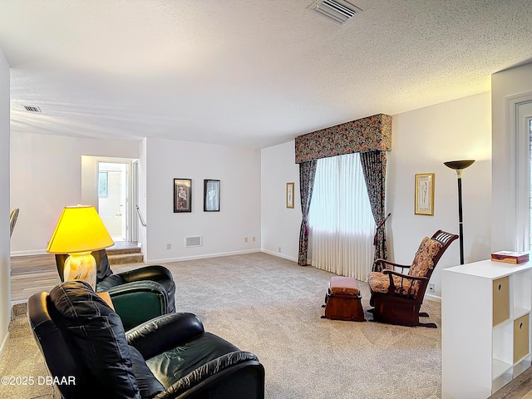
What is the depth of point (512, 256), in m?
2.469
